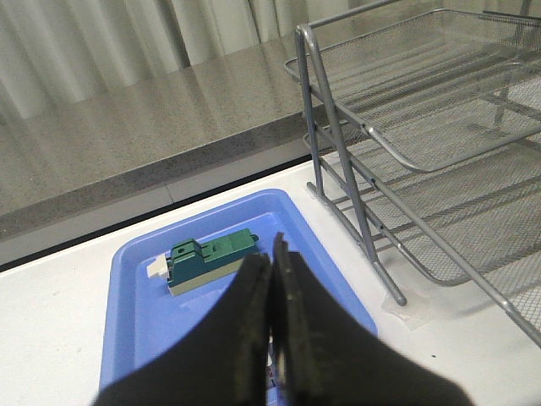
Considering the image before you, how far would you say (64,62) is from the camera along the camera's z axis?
44.91 inches

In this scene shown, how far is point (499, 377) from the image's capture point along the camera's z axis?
0.34 metres

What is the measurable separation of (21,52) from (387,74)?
103.3cm

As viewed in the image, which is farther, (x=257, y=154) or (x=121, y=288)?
(x=257, y=154)

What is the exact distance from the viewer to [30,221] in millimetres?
662

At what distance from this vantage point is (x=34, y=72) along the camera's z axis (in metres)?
1.17

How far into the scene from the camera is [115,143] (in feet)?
2.62

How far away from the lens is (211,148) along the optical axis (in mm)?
682

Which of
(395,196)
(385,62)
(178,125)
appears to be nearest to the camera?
(395,196)

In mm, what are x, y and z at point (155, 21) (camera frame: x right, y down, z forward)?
(-318, -449, 1153)

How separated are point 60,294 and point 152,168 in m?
0.23

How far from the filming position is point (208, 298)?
504mm

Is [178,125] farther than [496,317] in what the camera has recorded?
Yes

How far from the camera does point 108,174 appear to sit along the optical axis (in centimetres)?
66.9

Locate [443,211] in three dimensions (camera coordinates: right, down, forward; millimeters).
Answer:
(210, 33, 509)

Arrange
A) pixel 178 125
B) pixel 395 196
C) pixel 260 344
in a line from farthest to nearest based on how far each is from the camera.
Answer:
pixel 178 125 > pixel 395 196 > pixel 260 344

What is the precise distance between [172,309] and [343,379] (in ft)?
1.56

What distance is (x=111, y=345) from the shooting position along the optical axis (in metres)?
0.45

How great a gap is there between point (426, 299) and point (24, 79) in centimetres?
117.8

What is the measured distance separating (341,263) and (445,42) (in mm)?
355

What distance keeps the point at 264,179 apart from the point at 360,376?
0.66 meters

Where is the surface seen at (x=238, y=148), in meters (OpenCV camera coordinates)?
(-0.054, -0.060, 0.696)
